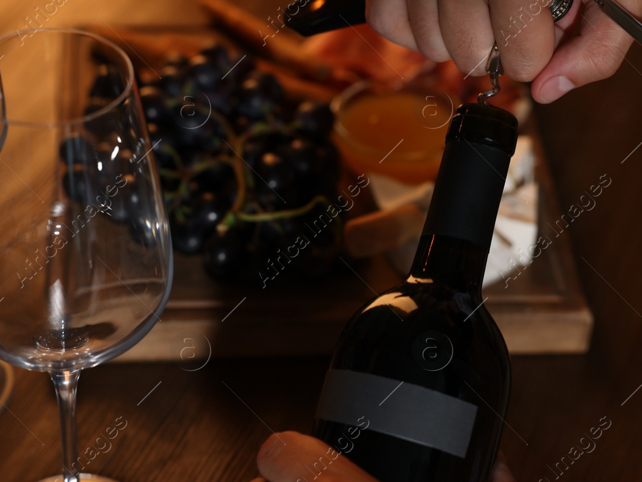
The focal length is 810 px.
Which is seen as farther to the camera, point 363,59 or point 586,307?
point 363,59

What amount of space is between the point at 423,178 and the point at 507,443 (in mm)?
273

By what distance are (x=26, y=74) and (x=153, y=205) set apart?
7.2 inches

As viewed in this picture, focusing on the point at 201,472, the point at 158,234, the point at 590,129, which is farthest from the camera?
the point at 590,129

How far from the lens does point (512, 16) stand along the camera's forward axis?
48cm

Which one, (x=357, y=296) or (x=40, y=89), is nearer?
(x=40, y=89)

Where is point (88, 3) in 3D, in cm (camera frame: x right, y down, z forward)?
(-30, -30, 102)

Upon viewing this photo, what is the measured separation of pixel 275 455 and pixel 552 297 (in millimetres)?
323

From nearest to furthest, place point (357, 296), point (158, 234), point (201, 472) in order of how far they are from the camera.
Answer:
point (158, 234), point (201, 472), point (357, 296)

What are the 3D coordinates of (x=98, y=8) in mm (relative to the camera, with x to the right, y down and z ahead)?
(-280, -293, 1009)

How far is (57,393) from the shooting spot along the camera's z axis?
536 millimetres

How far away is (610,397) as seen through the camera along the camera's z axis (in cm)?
64

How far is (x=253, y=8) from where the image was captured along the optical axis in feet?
3.26

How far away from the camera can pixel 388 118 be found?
0.83m

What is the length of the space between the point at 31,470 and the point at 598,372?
17.5 inches

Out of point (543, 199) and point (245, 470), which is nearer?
point (245, 470)

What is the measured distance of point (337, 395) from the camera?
447 millimetres

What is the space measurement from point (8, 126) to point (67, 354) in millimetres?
137

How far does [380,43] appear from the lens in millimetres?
939

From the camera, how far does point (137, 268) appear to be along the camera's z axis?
44 centimetres

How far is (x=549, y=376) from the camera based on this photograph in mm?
659

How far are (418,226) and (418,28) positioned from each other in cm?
21

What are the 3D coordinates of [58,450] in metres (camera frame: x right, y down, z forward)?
(-0.19, 0.15, 0.59)
